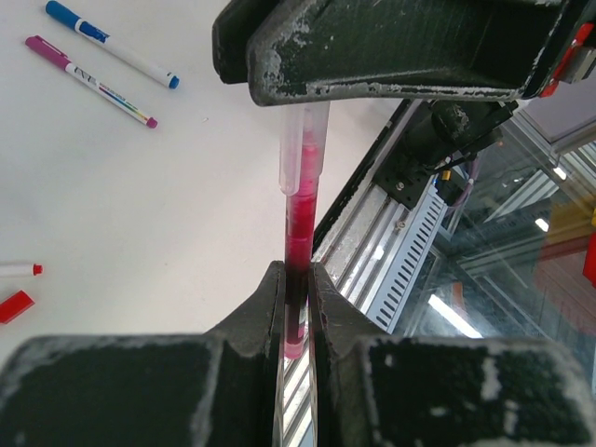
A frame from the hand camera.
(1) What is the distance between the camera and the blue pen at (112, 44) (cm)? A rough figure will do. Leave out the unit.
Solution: 38
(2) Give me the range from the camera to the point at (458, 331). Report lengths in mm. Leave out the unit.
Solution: 464
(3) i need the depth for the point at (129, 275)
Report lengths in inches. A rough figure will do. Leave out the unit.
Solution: 13
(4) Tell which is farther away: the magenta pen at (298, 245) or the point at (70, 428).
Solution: magenta pen at (298, 245)
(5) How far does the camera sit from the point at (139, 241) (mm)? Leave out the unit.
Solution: 339
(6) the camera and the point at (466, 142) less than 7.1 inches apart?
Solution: no
